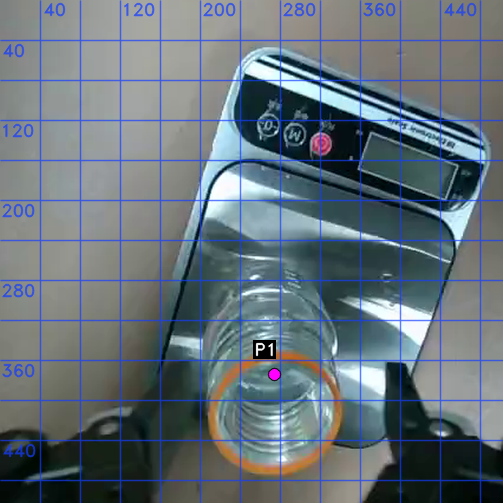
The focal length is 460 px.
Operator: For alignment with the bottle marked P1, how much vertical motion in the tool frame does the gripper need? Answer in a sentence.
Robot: Move 0.1 cm up.
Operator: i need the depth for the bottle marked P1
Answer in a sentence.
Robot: The camera is 15.9 cm from the bottle marked P1.
